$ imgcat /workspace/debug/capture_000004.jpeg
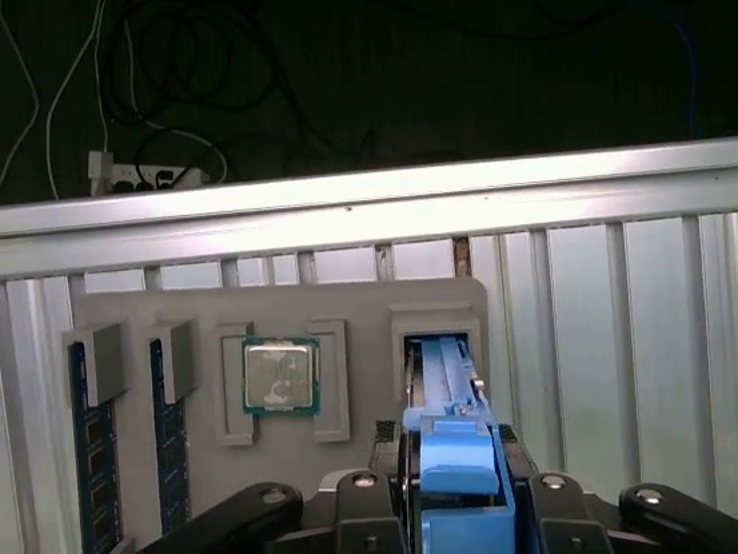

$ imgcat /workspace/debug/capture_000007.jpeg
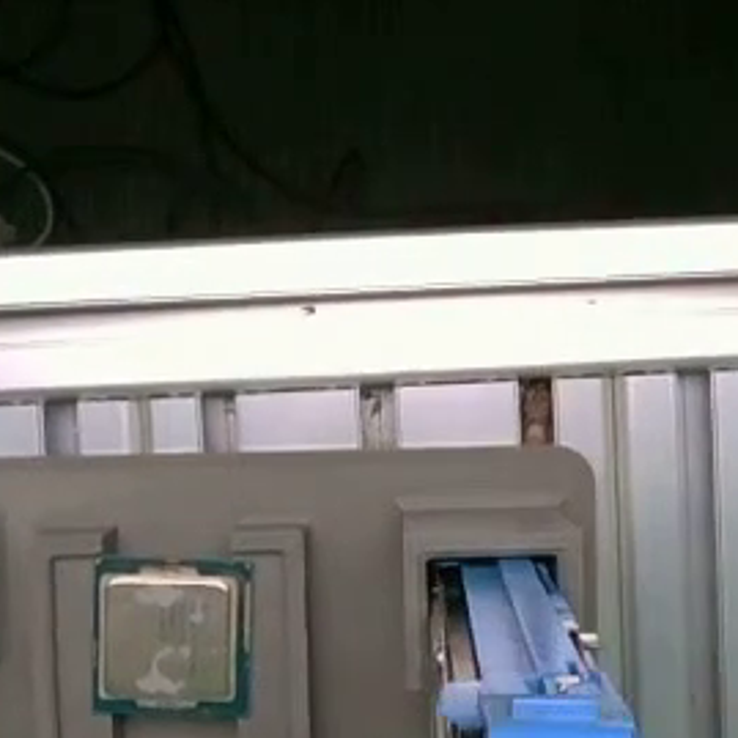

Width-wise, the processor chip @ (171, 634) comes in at 4cm.
